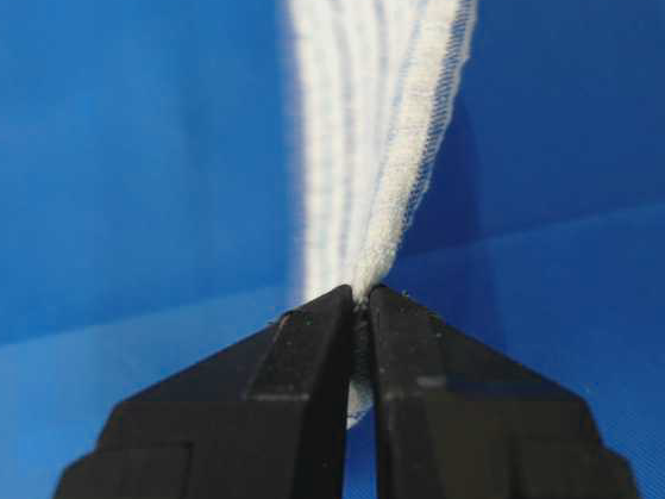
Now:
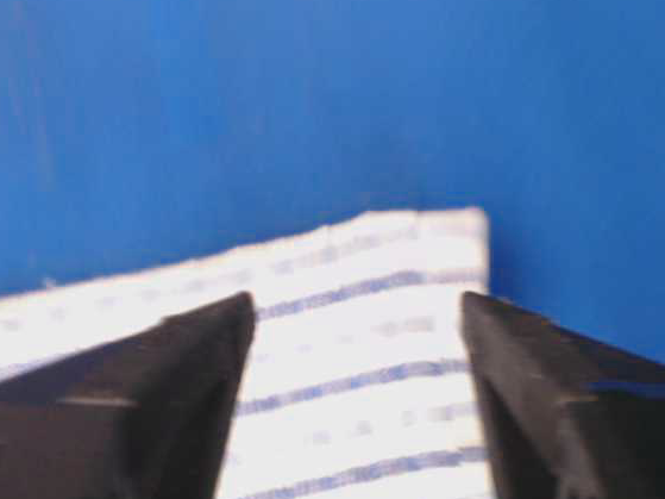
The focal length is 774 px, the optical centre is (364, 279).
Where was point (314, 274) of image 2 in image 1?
out of view
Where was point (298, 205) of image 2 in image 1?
out of view
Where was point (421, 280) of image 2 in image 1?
out of view
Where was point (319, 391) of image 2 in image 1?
out of view
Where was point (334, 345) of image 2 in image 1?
out of view
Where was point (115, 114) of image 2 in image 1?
out of view
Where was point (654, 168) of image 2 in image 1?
out of view
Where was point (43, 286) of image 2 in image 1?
out of view
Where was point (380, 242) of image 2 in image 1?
out of view
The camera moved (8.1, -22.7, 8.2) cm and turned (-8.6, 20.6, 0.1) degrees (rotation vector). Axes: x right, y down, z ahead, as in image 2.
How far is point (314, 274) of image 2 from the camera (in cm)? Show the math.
Same point in image 1: out of view, so can't triangulate
Depth ≈ 24.7 cm
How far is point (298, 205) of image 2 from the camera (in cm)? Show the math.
Same point in image 1: out of view, so can't triangulate
Depth ≈ 25.6 cm
